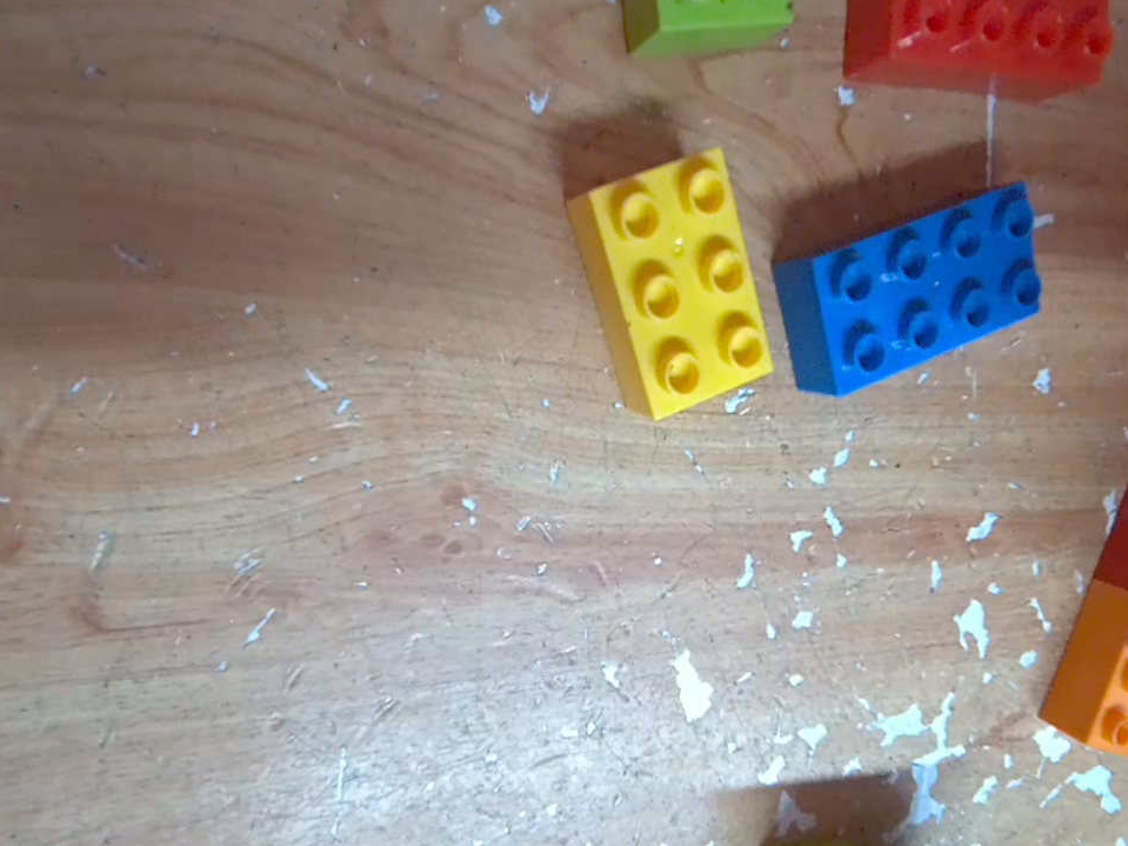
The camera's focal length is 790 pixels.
1. With the gripper opened to 0.62 in, will the yellow brick located at (656, 227) fit between the fingers?
[1] Yes [2] No
2
2. Which is the more distant of the orange brick located at (1112, 698) and the yellow brick located at (656, 227)?
[1] the yellow brick [2] the orange brick
2
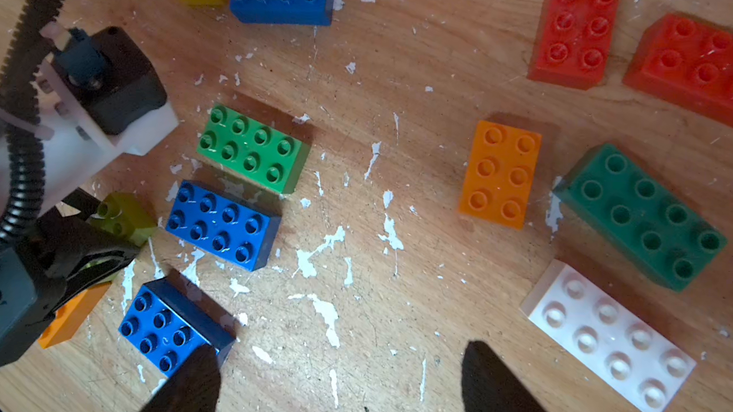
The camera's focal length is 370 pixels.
3. With the gripper opened to 0.6 in, will the dark green brick located at (625, 204) fit between the fingers?
[1] Yes [2] No
2
